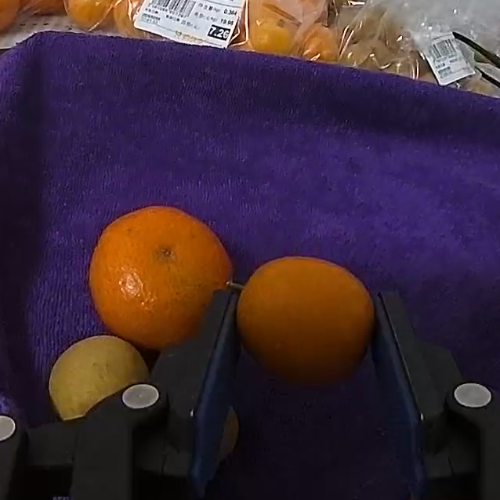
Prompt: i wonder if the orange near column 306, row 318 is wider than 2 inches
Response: nope

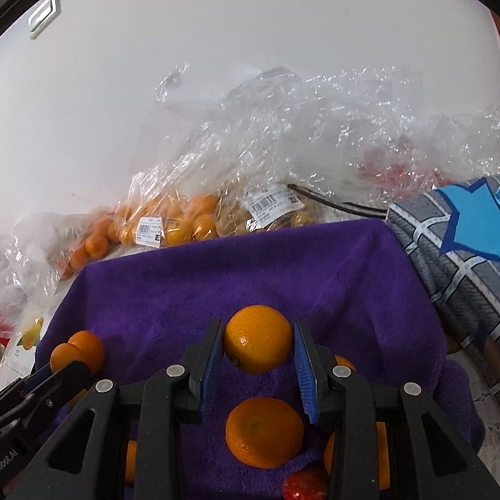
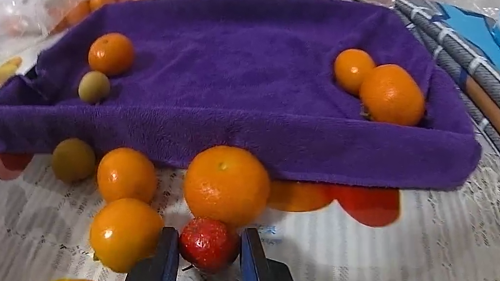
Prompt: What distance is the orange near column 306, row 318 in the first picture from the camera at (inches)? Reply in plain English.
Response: Somewhere near 4.1 inches.

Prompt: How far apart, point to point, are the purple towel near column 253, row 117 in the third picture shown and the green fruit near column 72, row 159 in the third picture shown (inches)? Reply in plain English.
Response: Around 4.2 inches.

